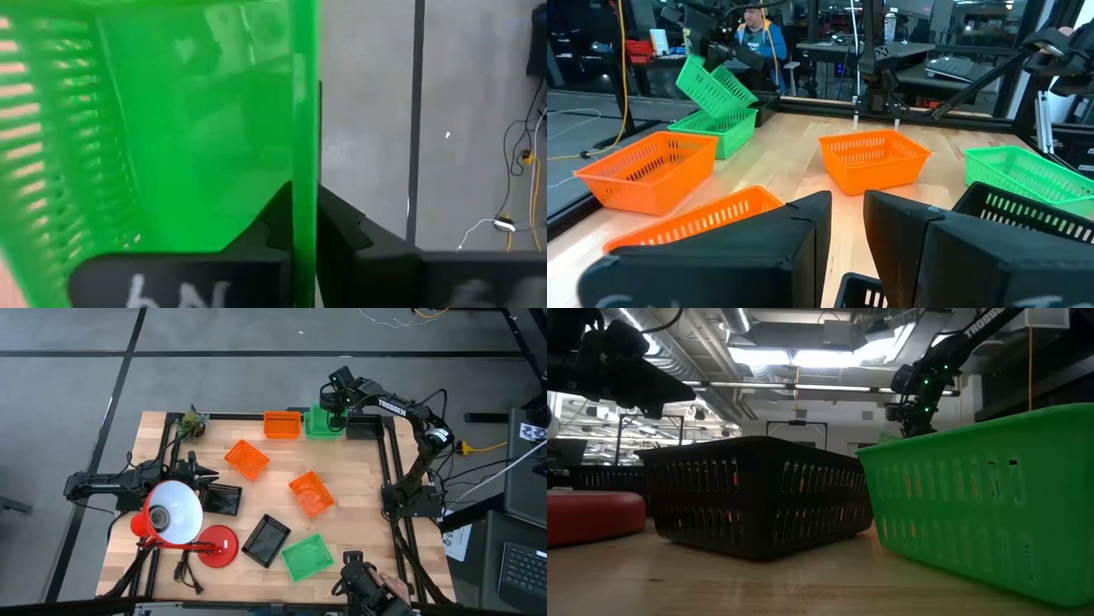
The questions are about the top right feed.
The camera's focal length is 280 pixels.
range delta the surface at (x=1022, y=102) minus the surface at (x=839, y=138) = 16 centimetres
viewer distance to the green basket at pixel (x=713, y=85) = 57 centimetres
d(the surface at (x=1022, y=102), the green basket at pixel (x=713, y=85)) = 78 centimetres
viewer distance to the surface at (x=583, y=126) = 268 centimetres
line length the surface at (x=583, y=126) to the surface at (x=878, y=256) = 353 centimetres
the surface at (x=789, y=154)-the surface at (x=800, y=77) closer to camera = The surface at (x=789, y=154)
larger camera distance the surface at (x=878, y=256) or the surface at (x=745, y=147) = The surface at (x=745, y=147)
